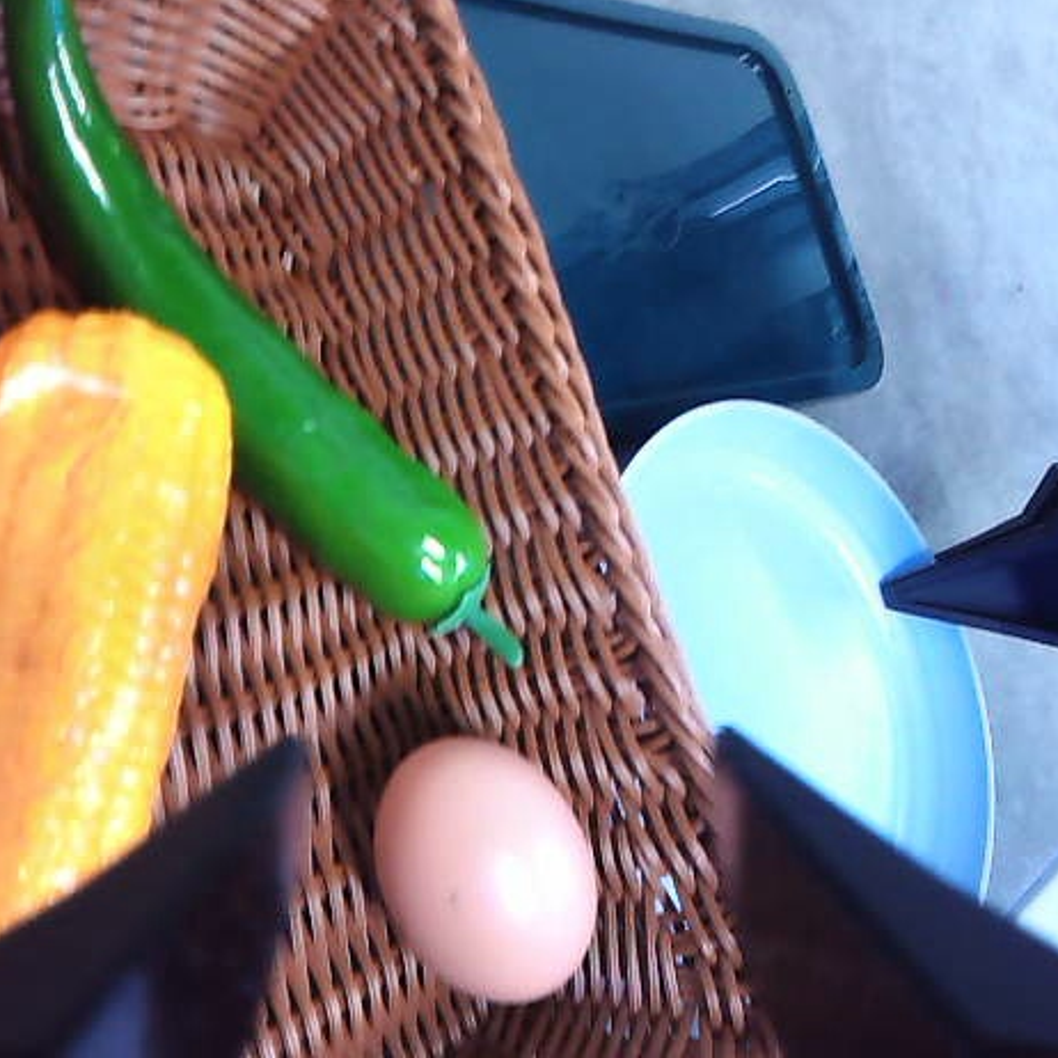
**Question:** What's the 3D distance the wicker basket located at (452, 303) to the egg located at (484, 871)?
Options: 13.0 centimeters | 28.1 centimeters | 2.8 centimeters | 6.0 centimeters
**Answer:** 13.0 centimeters

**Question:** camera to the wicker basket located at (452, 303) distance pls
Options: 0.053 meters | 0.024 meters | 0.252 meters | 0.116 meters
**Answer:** 0.252 meters

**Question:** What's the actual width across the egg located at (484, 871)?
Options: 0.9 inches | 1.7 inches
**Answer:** 1.7 inches

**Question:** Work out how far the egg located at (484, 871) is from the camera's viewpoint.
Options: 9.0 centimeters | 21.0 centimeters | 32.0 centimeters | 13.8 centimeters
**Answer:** 21.0 centimeters

